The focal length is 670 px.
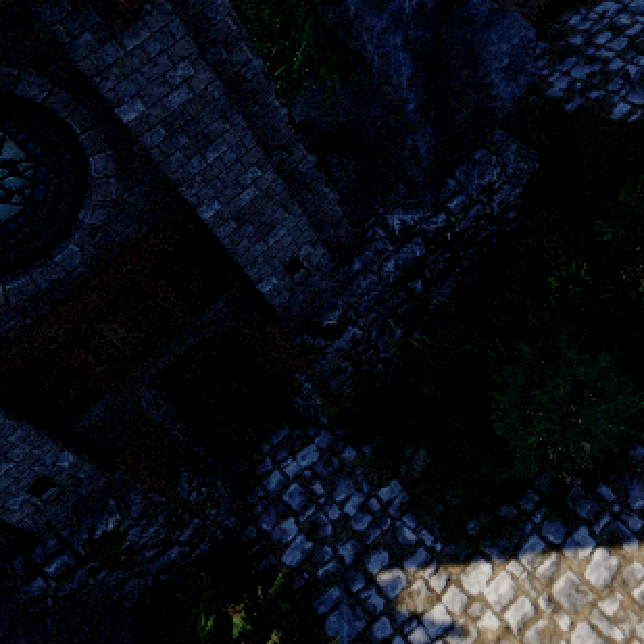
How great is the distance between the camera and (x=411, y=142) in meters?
8.95

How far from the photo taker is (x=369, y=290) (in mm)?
9407

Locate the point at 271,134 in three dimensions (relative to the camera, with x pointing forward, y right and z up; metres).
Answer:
(7.42, -0.56, 2.18)

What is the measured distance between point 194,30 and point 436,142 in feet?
13.3

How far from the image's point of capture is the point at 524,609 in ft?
28.7

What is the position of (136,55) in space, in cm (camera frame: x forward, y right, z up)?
(586, -169, 246)

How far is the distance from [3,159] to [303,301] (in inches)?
159

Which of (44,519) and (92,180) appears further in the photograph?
(44,519)

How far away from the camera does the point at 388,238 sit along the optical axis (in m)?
9.35

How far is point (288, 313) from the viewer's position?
8999 millimetres

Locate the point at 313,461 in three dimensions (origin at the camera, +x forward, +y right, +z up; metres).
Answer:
(10.43, -0.09, -1.95)

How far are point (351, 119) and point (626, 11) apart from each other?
5.61 m

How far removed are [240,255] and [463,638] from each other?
5409 mm

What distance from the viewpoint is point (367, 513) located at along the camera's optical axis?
9795mm

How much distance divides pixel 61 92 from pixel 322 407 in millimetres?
5902

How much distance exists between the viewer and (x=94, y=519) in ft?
29.5

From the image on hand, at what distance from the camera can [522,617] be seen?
28.7 ft

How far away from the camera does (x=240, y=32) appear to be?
649 centimetres

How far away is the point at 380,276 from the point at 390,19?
349cm
